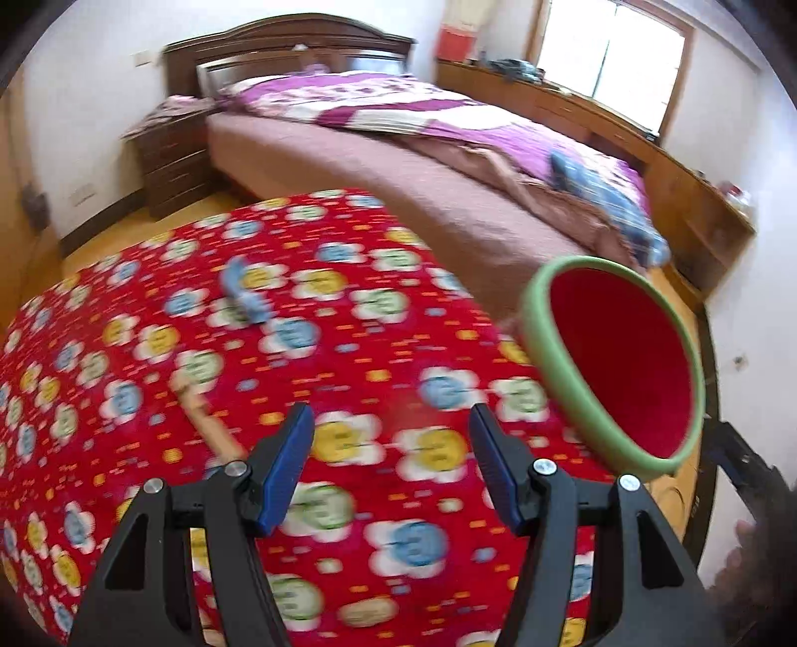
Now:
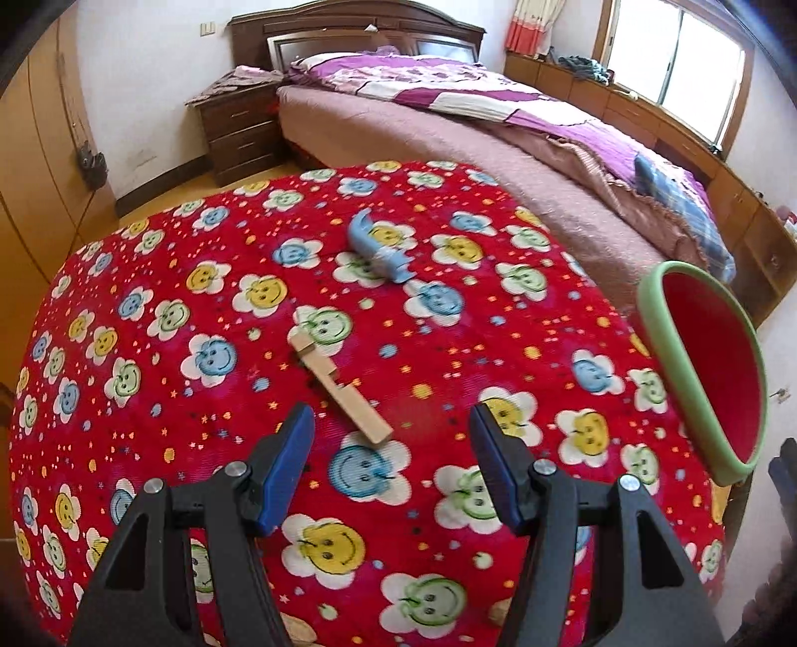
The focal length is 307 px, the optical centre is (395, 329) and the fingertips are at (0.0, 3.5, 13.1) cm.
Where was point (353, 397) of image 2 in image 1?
[217, 427]
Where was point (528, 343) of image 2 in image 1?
[377, 366]
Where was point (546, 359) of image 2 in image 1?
[394, 380]
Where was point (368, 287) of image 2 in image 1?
[236, 329]
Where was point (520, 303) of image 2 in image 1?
[375, 327]
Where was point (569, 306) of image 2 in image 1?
[429, 324]
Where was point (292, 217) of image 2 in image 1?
[185, 267]
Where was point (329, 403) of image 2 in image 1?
[200, 432]
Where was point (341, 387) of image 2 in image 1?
[208, 419]
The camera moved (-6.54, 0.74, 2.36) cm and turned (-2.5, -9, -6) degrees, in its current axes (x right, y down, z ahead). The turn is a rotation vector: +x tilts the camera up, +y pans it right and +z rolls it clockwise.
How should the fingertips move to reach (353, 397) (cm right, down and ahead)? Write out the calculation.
In image 1: (217, 427)
Lens distortion: too large to triangulate
Depth ≈ 14.5 cm
Right of the camera = (x - centre x) × depth / focal length = (353 - 395) × 14.5 / 307 = -2.0 cm
Down from the camera = (y - centre y) × depth / focal length = (397 - 329) × 14.5 / 307 = 3.2 cm
Offset = (right, down, depth) - fingertips = (-2.0, 3.2, 14.5) - (0.0, 3.5, 13.1) = (-2.0, -0.3, 1.4) cm
If I closed now, would that point be between the fingertips? maybe
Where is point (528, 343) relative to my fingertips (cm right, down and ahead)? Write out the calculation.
In image 1: (377, 366)
Lens distortion: too large to triangulate
Depth ≈ 17.7 cm
Right of the camera ≈ 8.2 cm
Down from the camera ≈ 0.9 cm
Offset = (right, down, depth) - fingertips = (8.2, 0.9, 17.7) - (0.0, 3.5, 13.1) = (8.2, -2.6, 4.6) cm
If I closed now, would that point be between the fingertips? no
